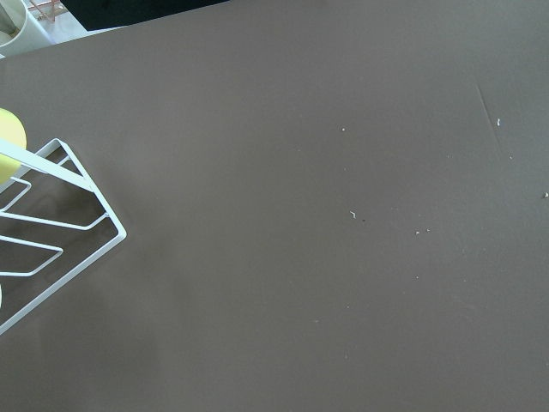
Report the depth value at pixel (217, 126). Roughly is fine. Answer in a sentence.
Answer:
The scene depth at pixel (217, 126) is 0.42 m.
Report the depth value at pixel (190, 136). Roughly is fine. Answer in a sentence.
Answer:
The scene depth at pixel (190, 136) is 0.42 m.
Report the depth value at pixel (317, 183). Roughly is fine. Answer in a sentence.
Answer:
The scene depth at pixel (317, 183) is 0.39 m.
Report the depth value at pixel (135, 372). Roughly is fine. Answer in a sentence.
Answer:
The scene depth at pixel (135, 372) is 0.38 m.
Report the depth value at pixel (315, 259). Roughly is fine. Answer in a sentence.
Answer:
The scene depth at pixel (315, 259) is 0.38 m.
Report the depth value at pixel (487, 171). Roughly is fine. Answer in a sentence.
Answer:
The scene depth at pixel (487, 171) is 0.38 m.
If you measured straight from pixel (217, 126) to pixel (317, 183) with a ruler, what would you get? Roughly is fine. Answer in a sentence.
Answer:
The estimated distance from pixel (317, 183) to pixel (217, 126) is 0.12 m.
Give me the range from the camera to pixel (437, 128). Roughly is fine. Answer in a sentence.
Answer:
The z-distance from the camera to pixel (437, 128) is 0.39 m.
